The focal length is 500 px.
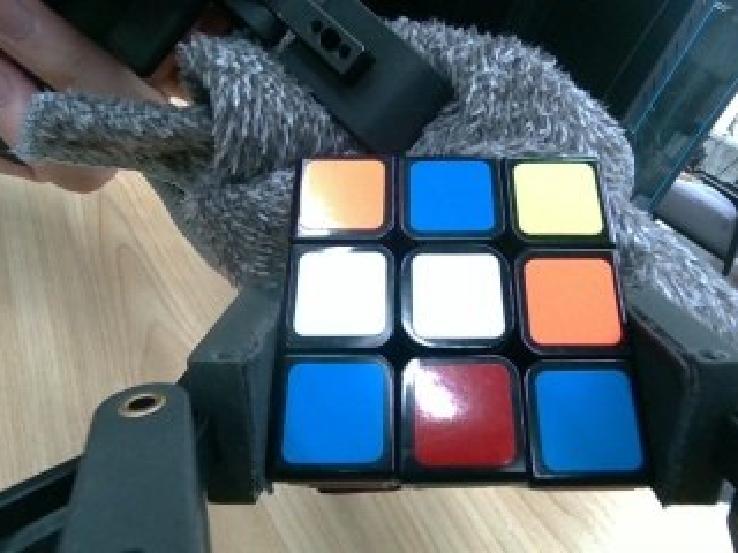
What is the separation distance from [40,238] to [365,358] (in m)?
0.22

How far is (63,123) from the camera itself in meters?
0.13

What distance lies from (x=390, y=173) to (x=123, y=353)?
0.16 meters

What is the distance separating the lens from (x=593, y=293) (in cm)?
8.3

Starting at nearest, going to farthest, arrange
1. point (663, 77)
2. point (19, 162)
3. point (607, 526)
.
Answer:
point (19, 162) < point (607, 526) < point (663, 77)

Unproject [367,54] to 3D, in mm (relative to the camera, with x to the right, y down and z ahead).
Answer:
(0, -51, 115)

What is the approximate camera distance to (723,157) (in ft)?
13.05

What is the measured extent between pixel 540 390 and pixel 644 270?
6.4 cm

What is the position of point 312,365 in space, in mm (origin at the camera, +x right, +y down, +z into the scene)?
(-9, 14, 81)

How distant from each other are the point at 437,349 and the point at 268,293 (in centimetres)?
3.1

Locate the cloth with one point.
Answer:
[538,104]

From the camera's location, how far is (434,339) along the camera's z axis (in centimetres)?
8.2

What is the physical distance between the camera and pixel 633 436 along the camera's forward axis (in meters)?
0.07

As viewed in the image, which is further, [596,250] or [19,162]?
[19,162]

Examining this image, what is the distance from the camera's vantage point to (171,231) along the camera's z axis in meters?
0.28

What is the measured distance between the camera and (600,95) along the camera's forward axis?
4.273ft

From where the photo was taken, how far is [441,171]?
93mm

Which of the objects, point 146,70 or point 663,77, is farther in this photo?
point 663,77
